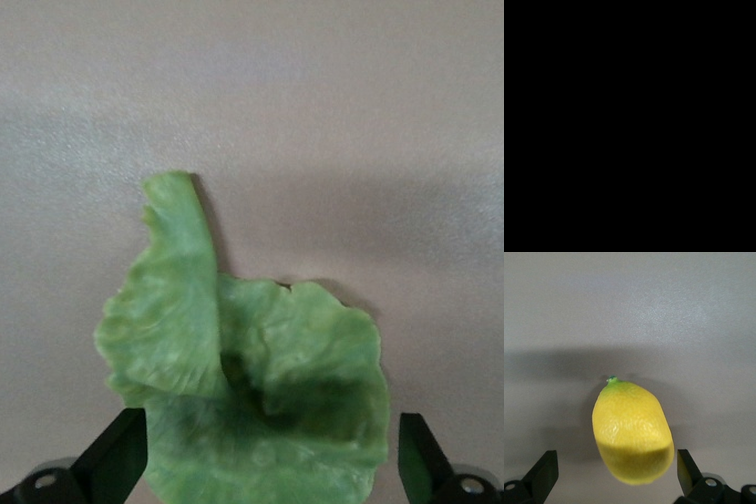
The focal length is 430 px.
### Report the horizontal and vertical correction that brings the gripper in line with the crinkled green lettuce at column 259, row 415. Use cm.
0.6 cm left, then 0.5 cm up

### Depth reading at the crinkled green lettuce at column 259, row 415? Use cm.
16.7 cm

